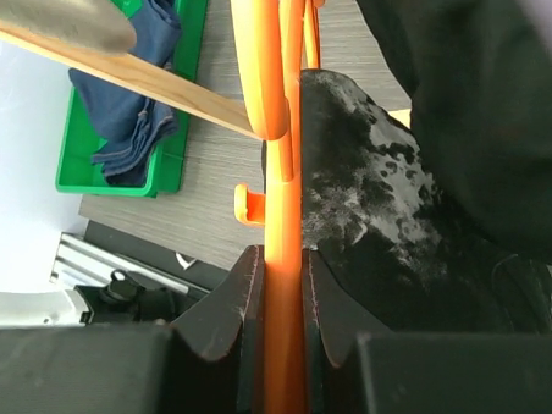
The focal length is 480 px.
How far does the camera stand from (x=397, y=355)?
0.03 metres

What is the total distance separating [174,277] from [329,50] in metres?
0.38

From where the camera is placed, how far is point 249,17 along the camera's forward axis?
0.09 m

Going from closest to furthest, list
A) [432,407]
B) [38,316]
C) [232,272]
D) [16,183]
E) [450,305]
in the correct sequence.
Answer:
[432,407] → [232,272] → [450,305] → [38,316] → [16,183]

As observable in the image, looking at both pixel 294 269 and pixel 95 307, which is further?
pixel 95 307

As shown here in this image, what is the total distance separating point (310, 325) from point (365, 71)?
50.0 cm

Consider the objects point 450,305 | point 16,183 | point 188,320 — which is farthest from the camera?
point 16,183

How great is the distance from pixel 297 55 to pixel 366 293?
107mm

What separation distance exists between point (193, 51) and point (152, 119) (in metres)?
0.14

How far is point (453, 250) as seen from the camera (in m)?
0.25

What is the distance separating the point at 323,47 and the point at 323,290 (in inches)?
20.91

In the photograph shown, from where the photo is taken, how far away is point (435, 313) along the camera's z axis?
22.5 centimetres

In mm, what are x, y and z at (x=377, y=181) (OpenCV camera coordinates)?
(53, -13, 247)

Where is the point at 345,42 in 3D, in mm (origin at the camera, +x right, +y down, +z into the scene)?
(83, -198, 568)

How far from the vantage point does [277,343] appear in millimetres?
111

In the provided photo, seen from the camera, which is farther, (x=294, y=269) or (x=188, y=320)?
(x=294, y=269)

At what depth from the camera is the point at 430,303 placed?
22.7cm

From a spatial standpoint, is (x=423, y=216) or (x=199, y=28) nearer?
(x=423, y=216)

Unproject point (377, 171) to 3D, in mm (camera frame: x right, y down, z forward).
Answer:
(54, -19, 251)

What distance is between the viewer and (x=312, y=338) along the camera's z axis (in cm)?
7.9

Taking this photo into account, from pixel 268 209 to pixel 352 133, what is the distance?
13.4cm

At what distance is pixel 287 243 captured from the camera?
0.416 feet

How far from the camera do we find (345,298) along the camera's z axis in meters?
0.10
